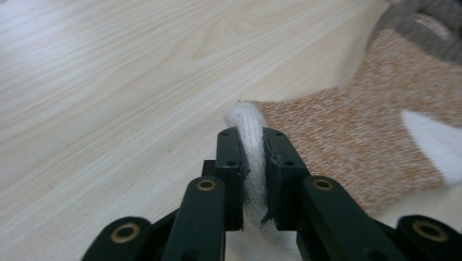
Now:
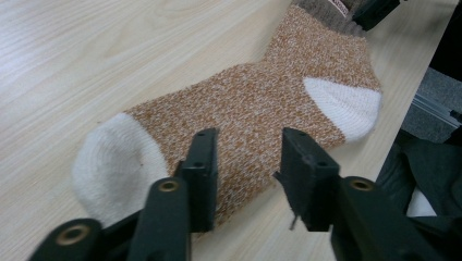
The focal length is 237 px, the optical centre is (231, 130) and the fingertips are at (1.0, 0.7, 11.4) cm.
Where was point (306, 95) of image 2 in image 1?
[404, 129]
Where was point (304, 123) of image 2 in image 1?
[403, 159]
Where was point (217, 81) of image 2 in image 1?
[318, 100]
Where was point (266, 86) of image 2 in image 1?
[367, 114]
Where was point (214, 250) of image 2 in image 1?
out of view
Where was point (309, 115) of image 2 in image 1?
[408, 152]
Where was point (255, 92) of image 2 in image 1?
[356, 119]
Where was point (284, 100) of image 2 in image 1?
[384, 132]
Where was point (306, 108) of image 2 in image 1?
[405, 143]
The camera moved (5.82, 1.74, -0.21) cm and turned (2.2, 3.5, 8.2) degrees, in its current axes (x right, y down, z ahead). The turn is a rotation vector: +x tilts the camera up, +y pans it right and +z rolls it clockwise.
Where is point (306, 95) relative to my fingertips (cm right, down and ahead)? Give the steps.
Same point in image 1: (404, 129)
Lens distortion: small
Corrected for the turn = (404, 129) rotated by (-2.2, -3.5, -8.2) degrees = (381, 115)
Disparity in x = 381 - 306 = 75 px
Pixels from centre = 381 - 231 = 150 px
Depth = (focal length × move right - pixels from centre × move ahead) / disparity = (237 × 5.82 - 150 × (-0.21)) / 75 = (1379.34 - (-31.5)) / 75 = 1410.84 / 75 = 18.8 cm
Right of the camera = (x - centre x) × depth / focal length = (306 - 231) × 18.8 / 237 = 5.9 cm
Down from the camera = (y - centre y) × depth / focal length = (95 - 130) × 18.8 / 237 = -2.8 cm
From the fingertips = (right, down, depth) - fingertips = (5.9, -2.8, 18.8) - (1.0, 0.7, 11.4) = (4.9, -3.5, 7.4) cm
Between the fingers? no
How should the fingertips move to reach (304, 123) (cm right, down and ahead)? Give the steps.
Same point in image 1: (403, 159)
Lens distortion: small
Corrected for the turn = (403, 159) rotated by (-2.2, -3.5, -8.2) degrees = (385, 144)
Disparity in x = 385 - 304 = 81 px
Pixels from centre = 385 - 231 = 154 px
Depth = (focal length × move right - pixels from centre × move ahead) / disparity = (237 × 5.82 - 154 × (-0.21)) / 81 = (1379.34 - (-32.34)) / 81 = 1411.68 / 81 = 17.4 cm
Right of the camera = (x - centre x) × depth / focal length = (304 - 231) × 17.4 / 237 = 5.4 cm
Down from the camera = (y - centre y) × depth / focal length = (123 - 130) × 17.4 / 237 = -0.5 cm
From the fingertips = (right, down, depth) - fingertips = (5.4, -0.5, 17.4) - (1.0, 0.7, 11.4) = (4.4, -1.2, 6.0) cm
Between the fingers? no
